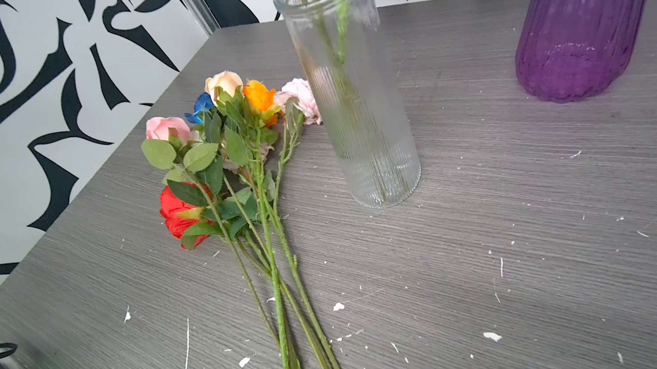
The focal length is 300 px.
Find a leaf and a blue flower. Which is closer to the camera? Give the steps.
Leaf: pixel (157, 149), depth ≈ 40.2 cm
Blue flower: pixel (204, 104), depth ≈ 44.8 cm
Compare the depths: 40.2 < 44.8
Closer to the camera: leaf
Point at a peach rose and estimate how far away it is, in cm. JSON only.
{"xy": [225, 80], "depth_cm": 42.3}
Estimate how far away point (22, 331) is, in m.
0.424
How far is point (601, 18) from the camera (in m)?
0.264
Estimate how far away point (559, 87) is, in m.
0.319
